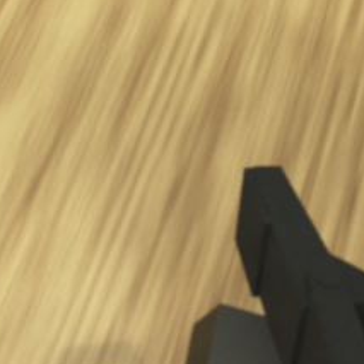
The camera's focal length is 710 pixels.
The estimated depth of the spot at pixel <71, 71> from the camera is 23.7 cm.
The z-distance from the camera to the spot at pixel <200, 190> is 23.0 cm.
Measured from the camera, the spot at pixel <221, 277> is 22.3 cm away.
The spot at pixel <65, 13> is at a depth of 24.3 cm.
